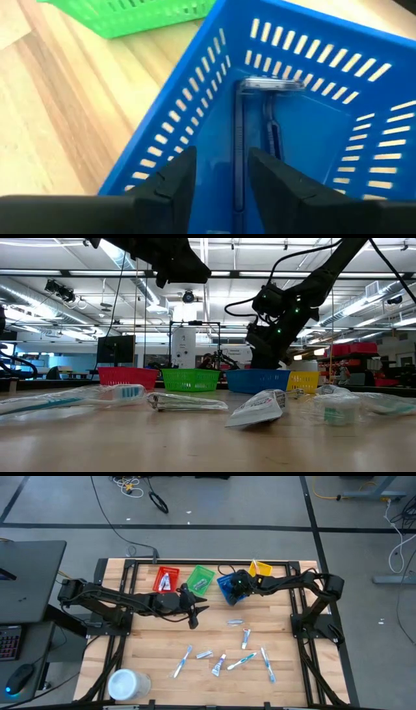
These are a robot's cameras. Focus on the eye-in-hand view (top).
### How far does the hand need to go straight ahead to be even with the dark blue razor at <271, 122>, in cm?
3.2 centimeters

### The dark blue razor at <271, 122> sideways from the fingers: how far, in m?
right: 0.031 meters

